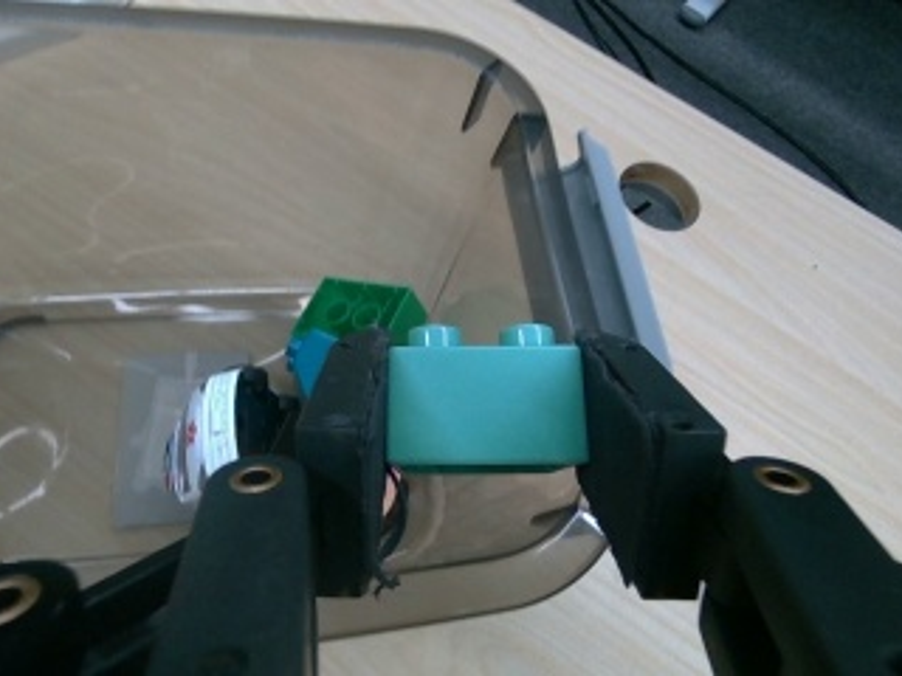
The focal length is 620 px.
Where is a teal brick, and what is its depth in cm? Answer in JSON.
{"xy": [483, 407], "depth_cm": 9.4}
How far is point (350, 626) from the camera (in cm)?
10.9
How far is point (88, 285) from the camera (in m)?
0.268
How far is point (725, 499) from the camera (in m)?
0.070
